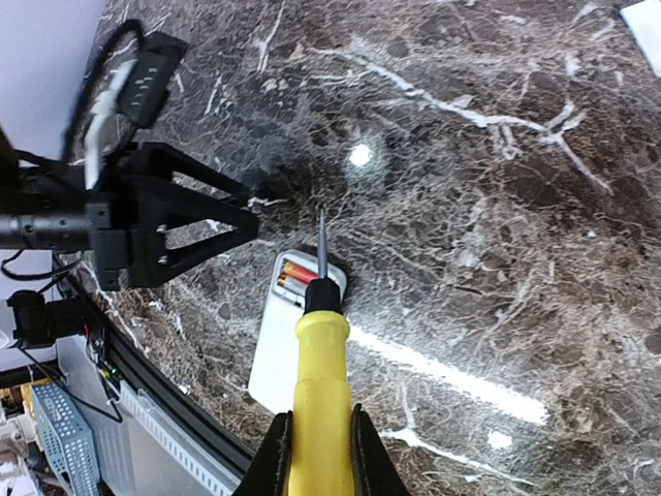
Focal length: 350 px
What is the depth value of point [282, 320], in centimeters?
25 cm

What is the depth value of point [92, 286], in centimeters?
48 cm

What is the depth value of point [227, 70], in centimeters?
29 cm

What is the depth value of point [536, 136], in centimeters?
17 cm

